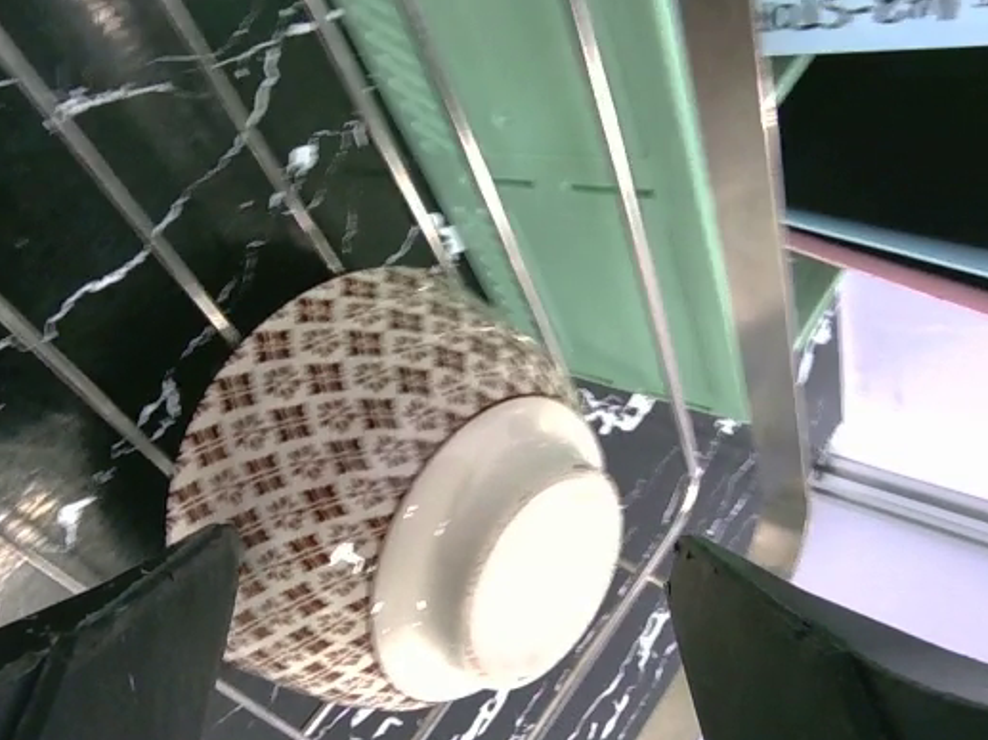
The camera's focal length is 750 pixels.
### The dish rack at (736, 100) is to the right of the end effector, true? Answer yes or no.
Yes.

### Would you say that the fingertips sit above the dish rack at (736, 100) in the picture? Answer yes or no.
No.

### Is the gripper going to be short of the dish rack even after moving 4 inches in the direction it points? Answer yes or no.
No.

